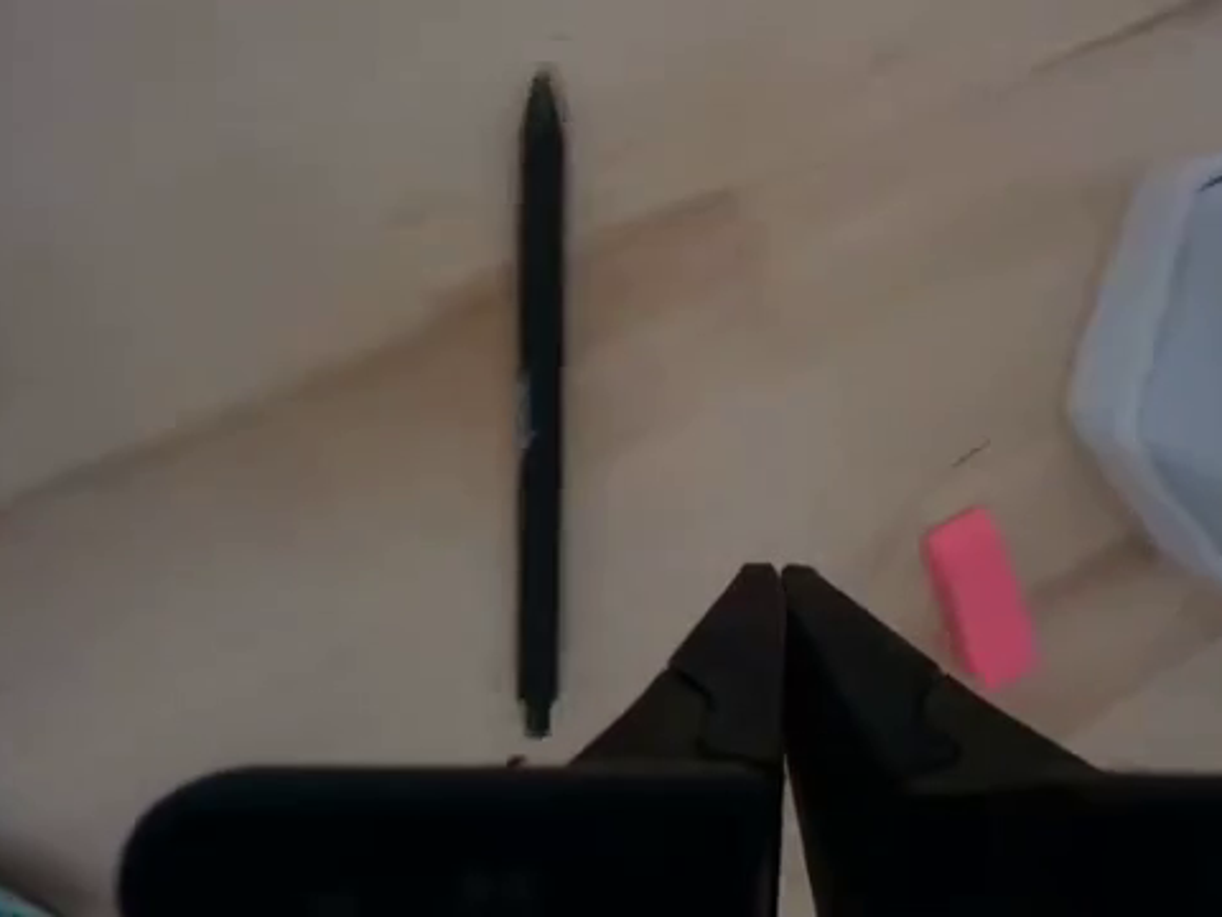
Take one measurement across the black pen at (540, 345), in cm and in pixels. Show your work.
Real size ≈ 15.0 cm
Endpoints: (540, 72), (540, 734)
Size in the image = 734 − 72 = 662 px
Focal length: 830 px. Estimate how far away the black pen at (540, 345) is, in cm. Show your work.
Distance from the camera = focal length × real size / size in the image = 830 × 15.0 / 662 = 18.8 cm
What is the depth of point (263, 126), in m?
0.16
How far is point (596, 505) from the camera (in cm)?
19.5
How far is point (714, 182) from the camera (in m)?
0.19
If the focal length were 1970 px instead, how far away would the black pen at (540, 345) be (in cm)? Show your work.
Distance from the camera = focal length × real size / size in the image = 1970 × 15.0 / 662 = 44.6 cm
